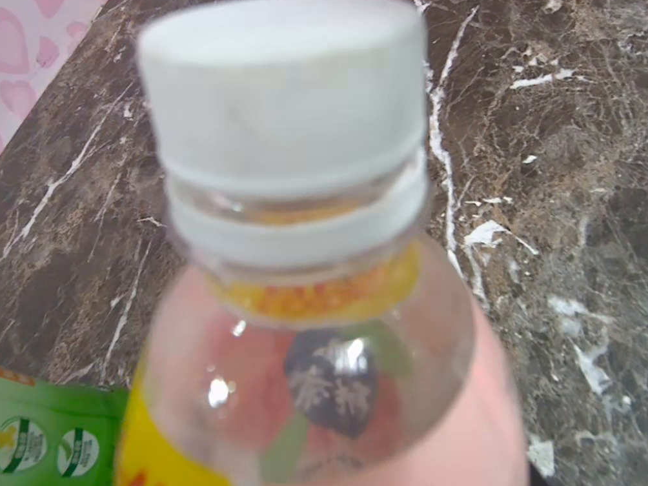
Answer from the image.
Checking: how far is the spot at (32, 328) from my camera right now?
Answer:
35.1 cm
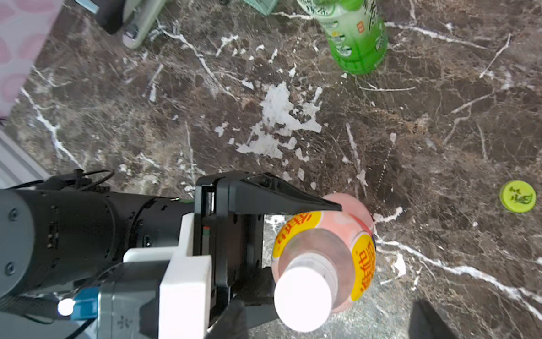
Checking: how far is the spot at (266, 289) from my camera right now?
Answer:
25.2 cm
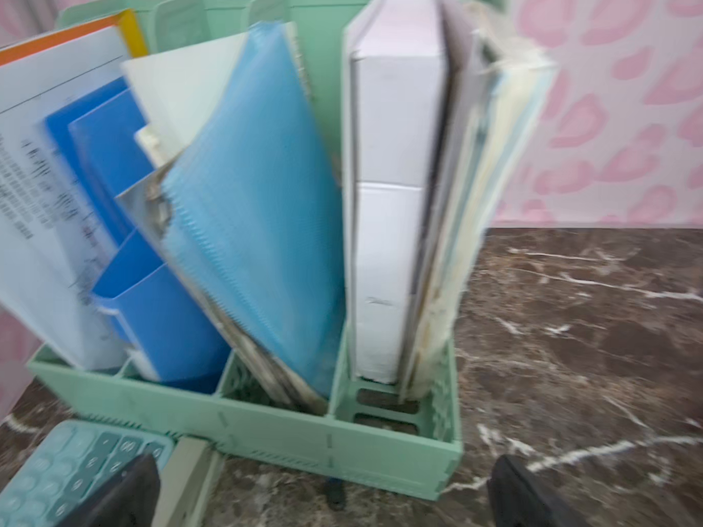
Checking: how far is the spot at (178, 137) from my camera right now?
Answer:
17.1 cm
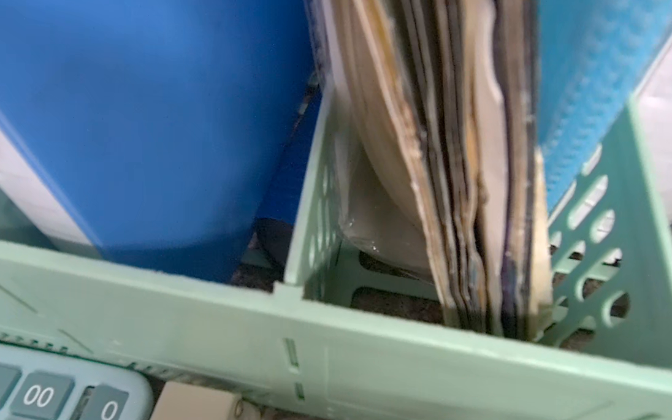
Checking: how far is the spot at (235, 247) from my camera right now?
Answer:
17.0 cm
